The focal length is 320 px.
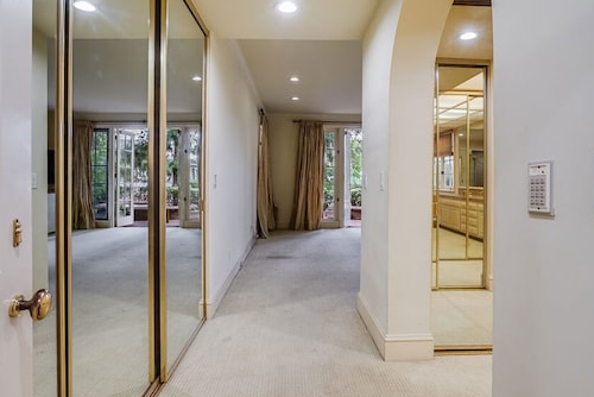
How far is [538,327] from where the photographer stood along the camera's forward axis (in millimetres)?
793

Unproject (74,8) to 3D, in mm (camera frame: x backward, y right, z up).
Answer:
(-1116, -794, 679)

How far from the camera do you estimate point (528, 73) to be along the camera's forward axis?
2.58 feet

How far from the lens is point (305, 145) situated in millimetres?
6849

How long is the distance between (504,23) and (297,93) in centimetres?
467

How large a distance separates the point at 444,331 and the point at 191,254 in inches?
82.1

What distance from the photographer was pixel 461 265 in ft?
13.7

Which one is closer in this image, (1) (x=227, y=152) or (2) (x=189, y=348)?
(2) (x=189, y=348)

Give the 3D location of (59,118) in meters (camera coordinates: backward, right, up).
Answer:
(-1.05, -0.78, 0.27)

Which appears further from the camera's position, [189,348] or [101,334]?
[189,348]

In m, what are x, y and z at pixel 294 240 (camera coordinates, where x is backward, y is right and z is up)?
(-5.90, -0.05, -0.76)

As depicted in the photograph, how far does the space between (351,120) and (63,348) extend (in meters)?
6.62

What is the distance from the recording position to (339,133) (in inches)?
278

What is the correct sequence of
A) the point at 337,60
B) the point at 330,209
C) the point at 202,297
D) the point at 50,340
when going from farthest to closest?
the point at 330,209, the point at 337,60, the point at 202,297, the point at 50,340

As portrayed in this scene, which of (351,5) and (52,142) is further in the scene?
(351,5)

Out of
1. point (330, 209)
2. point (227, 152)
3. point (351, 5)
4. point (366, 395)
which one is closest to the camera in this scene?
point (366, 395)

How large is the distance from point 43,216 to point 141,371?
119 centimetres

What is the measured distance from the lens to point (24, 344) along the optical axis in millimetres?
771

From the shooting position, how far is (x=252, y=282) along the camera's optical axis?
142 inches

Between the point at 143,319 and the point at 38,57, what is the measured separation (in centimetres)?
152

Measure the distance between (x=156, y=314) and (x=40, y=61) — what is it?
140 centimetres

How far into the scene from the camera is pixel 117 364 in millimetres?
1802

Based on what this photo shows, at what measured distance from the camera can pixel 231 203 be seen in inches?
135
